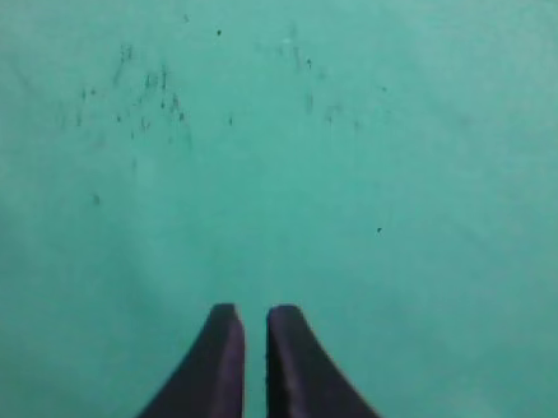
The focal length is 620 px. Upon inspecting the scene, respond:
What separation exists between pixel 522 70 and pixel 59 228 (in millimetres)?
216

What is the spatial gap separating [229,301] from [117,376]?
53 millimetres

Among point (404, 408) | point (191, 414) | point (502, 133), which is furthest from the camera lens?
point (502, 133)

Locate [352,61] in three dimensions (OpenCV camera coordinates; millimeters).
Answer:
(34, -67, 283)

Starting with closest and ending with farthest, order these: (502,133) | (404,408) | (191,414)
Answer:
(191,414) < (404,408) < (502,133)

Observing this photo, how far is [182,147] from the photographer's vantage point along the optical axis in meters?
0.274

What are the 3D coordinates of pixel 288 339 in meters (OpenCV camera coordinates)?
(0.001, 0.021, 0.101)

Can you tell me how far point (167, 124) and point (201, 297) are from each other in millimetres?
78

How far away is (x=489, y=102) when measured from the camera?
0.916 feet

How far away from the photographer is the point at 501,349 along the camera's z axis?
0.257m

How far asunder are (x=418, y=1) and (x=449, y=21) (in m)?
0.017

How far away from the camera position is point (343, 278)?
26.3 cm

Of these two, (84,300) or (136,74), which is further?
(136,74)

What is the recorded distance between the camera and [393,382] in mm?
254

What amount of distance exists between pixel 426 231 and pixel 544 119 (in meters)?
0.074

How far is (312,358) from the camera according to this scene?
9.5 centimetres

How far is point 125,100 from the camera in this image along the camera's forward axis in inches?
10.97

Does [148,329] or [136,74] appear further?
[136,74]

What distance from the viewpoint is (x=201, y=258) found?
264mm

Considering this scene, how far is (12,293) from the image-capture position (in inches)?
10.26

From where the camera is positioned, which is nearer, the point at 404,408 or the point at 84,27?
the point at 404,408

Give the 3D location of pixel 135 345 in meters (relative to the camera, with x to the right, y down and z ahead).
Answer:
(-0.058, 0.055, 0.257)

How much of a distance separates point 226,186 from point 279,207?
25 mm
